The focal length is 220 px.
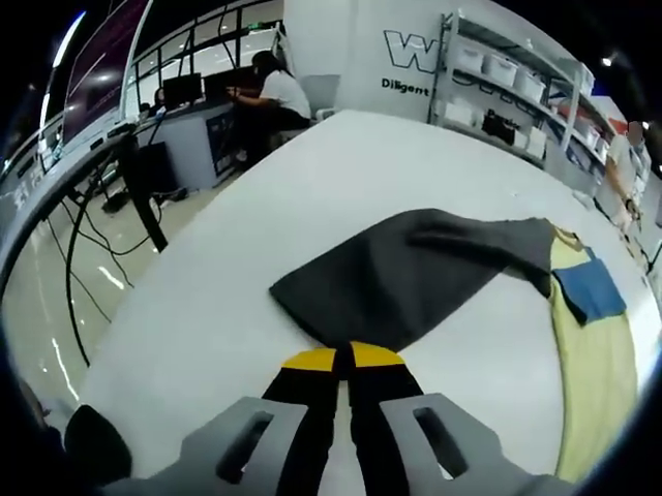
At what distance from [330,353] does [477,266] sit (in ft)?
0.519

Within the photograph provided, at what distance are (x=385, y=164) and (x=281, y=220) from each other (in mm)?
217

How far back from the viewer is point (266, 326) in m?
0.135

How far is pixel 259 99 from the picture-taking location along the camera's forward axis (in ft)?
4.496

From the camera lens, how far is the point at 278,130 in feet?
5.348

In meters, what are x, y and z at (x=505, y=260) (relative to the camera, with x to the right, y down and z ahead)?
(0.176, 0.013, 0.178)

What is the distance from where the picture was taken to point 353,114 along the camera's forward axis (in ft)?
2.388

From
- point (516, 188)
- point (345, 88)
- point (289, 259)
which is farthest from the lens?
point (345, 88)

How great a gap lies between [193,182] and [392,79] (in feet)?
7.490

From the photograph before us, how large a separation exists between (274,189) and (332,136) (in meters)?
0.268

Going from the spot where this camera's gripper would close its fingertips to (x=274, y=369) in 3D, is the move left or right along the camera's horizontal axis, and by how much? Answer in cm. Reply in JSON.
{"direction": "left", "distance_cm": 3.4}

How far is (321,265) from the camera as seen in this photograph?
6.60 inches

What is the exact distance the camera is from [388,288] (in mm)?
148

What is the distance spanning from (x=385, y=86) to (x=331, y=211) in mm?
2456

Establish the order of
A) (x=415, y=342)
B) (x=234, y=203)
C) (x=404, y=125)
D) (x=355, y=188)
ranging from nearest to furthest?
(x=415, y=342)
(x=234, y=203)
(x=355, y=188)
(x=404, y=125)

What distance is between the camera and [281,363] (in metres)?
0.118

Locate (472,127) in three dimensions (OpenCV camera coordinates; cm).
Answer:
(122.0, -108.0, 146.4)

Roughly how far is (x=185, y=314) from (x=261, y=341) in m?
0.067

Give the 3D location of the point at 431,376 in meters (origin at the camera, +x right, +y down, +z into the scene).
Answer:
(0.061, 0.082, 0.112)

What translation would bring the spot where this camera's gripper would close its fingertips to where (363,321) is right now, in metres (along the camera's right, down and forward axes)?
(0.020, -0.003, 0.011)

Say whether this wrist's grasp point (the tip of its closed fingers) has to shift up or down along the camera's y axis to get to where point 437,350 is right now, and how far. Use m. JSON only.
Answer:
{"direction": "down", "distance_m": 0.019}

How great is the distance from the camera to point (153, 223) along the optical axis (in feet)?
1.169

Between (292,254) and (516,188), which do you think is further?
(516,188)

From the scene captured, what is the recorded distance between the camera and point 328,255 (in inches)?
6.86

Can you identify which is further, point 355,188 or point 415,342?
point 355,188

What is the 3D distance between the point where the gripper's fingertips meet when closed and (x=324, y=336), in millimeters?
8

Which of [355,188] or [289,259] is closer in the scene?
[289,259]
